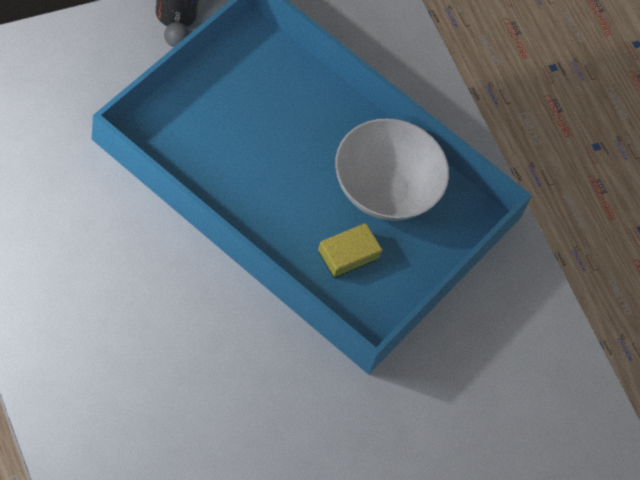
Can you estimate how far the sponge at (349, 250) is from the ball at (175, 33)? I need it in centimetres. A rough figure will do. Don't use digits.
forty-nine centimetres
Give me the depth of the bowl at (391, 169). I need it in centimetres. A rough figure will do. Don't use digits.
two hundred ninety-three centimetres
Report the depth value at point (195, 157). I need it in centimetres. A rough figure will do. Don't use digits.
two hundred eighty-nine centimetres
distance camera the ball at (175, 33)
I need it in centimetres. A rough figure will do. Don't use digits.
two hundred ninety-five centimetres
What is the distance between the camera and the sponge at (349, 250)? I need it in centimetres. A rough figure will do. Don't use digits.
two hundred eighty-one centimetres
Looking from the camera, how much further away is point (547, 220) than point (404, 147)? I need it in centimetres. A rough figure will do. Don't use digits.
seventy-five centimetres
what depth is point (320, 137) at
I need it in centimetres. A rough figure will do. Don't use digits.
two hundred ninety-four centimetres
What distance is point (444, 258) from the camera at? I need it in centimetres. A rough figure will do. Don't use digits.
two hundred eighty-six centimetres
